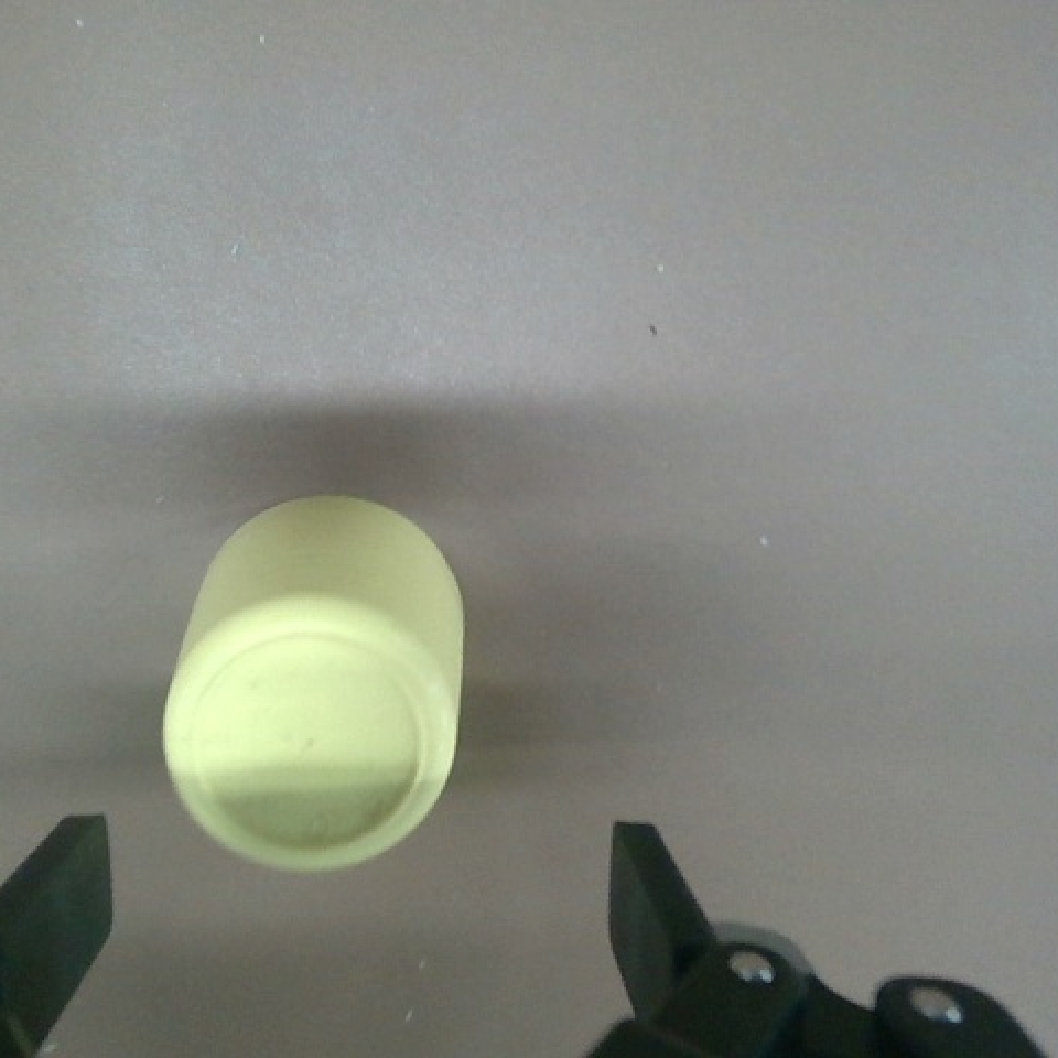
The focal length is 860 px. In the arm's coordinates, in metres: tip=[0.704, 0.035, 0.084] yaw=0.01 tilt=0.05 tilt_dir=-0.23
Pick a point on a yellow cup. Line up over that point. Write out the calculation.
Yellow cup: pixel (314, 695)
Going straight down, the gripper lands at: (368, 833)
Gap right in the image ≈ -0.010 m
Gap up in the image ≈ 0.029 m
Image right, in the arm's axes = (cos(yaw), sin(yaw)) = (cos(0.01), sin(0.01)) = (1.000, 0.010)
Image up, in the arm's axes = (-sin(yaw), cos(yaw)) = (-0.010, 1.000)
Move = gap right · image right + gap up · image up = -0.010 · (1.000, 0.010) + 0.029 · (-0.010, 1.000) = (-0.010, 0.029) m
Target = tip + move = (0.704, 0.035) + (-0.010, 0.029) = (0.694, 0.064) m
Length of the move = √((-0.010)² + 0.029²) = 0.031 m
Lined up before moving (within 0.02 m)? 0.031 ≥ 0.02, so no
